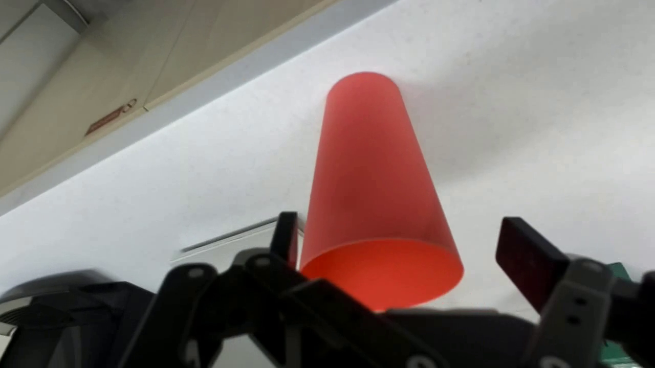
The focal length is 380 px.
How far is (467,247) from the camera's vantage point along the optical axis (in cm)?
47.6

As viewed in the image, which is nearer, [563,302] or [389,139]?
[563,302]

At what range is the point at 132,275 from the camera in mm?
538

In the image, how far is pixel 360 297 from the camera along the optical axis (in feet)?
0.755

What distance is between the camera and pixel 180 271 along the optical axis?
0.349ft

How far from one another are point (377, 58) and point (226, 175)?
7.24 inches

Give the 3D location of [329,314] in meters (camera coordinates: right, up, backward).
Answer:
(0.000, -0.029, -0.086)

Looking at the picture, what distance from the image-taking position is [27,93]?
35.00 inches

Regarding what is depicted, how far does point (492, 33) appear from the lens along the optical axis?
25.0 centimetres

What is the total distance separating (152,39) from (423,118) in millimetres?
482

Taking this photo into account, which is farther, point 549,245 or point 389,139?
point 389,139

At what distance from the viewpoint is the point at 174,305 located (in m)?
0.093

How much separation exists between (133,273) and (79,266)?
0.230 feet

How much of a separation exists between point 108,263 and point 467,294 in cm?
53.0

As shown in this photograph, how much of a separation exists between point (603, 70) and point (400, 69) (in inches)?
5.76

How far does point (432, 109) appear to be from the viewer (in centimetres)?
30.0

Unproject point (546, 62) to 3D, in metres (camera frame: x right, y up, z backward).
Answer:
(0.153, 0.088, -0.266)

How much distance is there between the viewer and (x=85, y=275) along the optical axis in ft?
1.770

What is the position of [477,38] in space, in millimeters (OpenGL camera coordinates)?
(99, 99, -252)

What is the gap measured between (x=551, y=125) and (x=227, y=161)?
284 millimetres

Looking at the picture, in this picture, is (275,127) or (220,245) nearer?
(275,127)

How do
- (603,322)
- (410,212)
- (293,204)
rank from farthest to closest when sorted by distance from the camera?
(293,204)
(410,212)
(603,322)

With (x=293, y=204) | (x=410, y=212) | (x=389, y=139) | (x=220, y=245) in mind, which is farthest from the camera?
(x=220, y=245)
